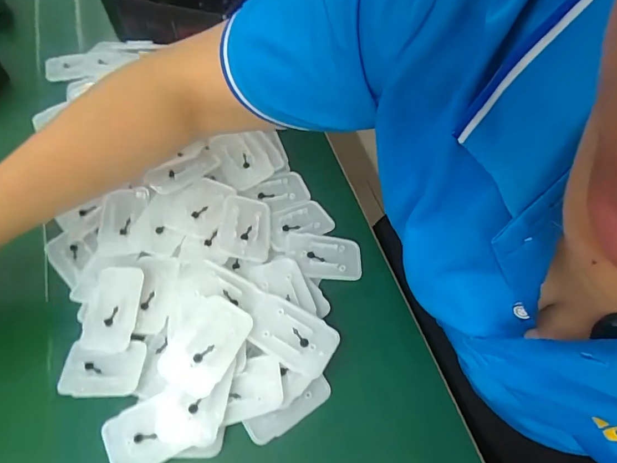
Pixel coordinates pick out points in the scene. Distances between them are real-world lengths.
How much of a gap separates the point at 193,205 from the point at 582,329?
1.009 ft

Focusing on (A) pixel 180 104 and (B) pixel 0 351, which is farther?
(B) pixel 0 351

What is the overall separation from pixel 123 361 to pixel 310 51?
10.37 inches

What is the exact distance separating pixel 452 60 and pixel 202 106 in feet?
0.620

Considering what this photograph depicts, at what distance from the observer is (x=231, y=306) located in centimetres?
33.3

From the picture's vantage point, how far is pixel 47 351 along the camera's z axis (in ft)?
1.270

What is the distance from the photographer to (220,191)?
404mm

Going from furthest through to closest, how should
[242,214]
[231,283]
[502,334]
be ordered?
[242,214]
[231,283]
[502,334]

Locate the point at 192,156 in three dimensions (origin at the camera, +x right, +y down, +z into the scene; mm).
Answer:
(-107, -69, 409)

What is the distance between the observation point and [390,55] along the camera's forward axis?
8.78 inches

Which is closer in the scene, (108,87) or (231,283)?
(108,87)

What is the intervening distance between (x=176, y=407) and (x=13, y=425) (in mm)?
177

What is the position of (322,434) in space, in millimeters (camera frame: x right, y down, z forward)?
(11, 152, 313)

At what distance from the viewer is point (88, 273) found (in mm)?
376

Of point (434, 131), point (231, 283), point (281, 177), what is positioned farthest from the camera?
point (281, 177)

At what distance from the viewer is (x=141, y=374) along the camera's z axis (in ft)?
1.091

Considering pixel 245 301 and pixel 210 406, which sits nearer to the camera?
pixel 210 406

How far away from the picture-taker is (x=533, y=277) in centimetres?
21.0

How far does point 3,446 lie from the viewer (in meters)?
0.365

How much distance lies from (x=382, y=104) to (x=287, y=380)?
0.202m

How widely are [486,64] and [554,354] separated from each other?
5.65 inches

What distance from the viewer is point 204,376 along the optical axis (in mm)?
308

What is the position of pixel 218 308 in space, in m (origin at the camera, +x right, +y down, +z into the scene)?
(-0.069, 0.059, 0.332)
